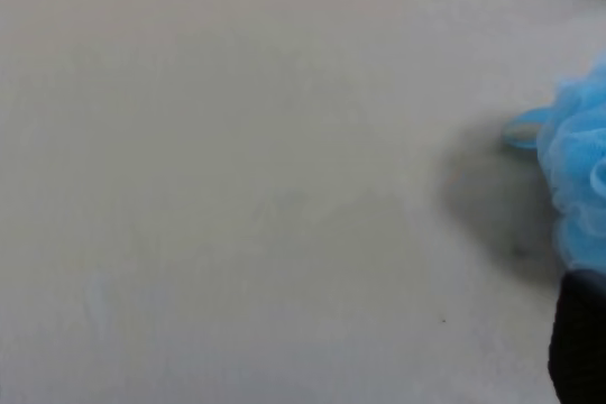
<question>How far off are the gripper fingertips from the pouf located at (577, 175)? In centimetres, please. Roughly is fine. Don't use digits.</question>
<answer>twenty-nine centimetres</answer>
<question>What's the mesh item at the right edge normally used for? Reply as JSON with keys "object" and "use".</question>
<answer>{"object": "bath pouf", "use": "lathering soap and scrubbing skin while washing"}</answer>
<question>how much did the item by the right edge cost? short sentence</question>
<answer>I can't tell its price from the photo.</answer>
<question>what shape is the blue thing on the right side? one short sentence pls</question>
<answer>It's a rounded, ruffled puff, partly cut off by the edge of the photo.</answer>
